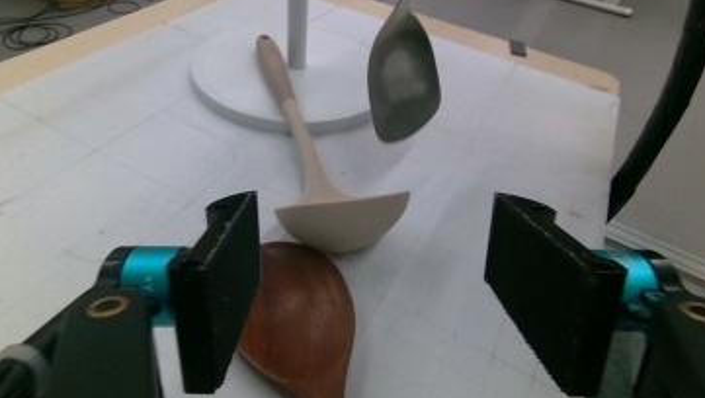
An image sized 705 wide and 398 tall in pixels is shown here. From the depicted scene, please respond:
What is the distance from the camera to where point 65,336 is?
0.058 m

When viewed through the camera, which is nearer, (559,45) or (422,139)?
(422,139)

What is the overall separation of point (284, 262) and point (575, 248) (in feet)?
0.667

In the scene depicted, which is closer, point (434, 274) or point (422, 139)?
point (434, 274)

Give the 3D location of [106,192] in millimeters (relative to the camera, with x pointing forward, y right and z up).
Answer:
(298, -178, 5)

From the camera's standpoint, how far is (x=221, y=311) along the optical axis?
0.079m

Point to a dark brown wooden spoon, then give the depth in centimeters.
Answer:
(297,328), 23.8 centimeters

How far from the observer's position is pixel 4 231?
0.864ft

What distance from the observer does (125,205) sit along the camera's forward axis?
0.954 feet

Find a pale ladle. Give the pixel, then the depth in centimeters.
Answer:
(340,219), 24.3 centimeters

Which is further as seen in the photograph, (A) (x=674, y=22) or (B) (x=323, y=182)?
(A) (x=674, y=22)

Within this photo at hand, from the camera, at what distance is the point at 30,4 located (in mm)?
1784

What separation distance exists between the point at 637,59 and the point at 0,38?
2.776 meters

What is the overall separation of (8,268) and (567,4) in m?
2.952

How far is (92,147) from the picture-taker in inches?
12.93

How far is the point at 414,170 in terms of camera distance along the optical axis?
0.358 m

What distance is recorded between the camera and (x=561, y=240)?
82mm

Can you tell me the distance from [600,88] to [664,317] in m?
0.558

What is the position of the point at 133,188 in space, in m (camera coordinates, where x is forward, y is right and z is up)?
(0.303, -0.161, 0.008)
